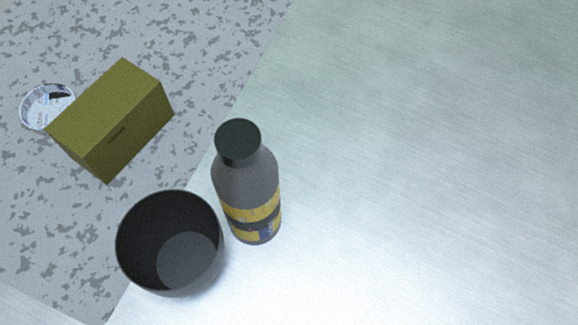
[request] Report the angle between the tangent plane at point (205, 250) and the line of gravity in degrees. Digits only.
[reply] 90
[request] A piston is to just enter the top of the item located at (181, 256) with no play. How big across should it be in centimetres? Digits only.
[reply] 7.7
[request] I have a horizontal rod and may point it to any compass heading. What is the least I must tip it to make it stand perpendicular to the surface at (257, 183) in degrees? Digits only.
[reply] 20
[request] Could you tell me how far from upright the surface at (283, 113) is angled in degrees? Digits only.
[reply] 90
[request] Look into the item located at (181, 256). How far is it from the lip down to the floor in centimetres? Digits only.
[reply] 7.0
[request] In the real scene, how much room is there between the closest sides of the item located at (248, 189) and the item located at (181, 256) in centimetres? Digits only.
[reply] 0.7
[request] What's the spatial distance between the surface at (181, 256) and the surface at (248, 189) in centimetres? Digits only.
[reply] 13.6
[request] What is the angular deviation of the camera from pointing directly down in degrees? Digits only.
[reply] 26
